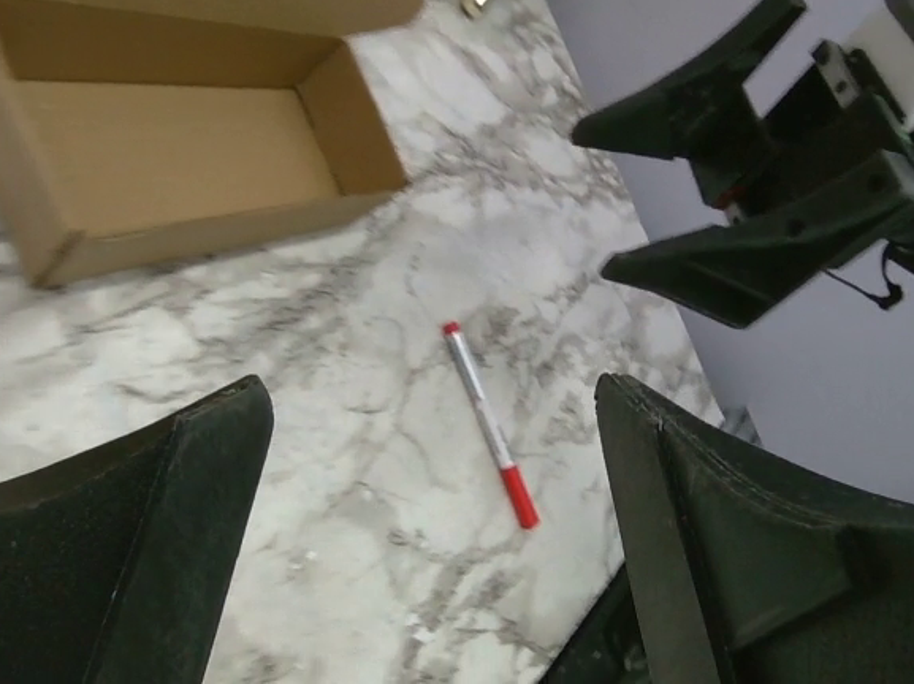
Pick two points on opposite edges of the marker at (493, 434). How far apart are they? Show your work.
Real size ≈ 13.9 cm
Endpoints: (449, 324), (531, 526)
Apparent size = √((531 - 449)² + (526 - 324)²) = 218 px
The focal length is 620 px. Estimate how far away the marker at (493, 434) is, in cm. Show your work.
Depth = focal length · real size / apparent size = 620 · 13.9 / 218 = 39.5 cm
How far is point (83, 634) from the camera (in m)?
0.075
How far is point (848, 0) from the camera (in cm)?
58.0
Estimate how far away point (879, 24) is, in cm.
26.7
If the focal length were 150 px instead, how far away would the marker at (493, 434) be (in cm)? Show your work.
Depth = focal length · real size / apparent size = 150 · 13.9 / 218 = 9.6 cm
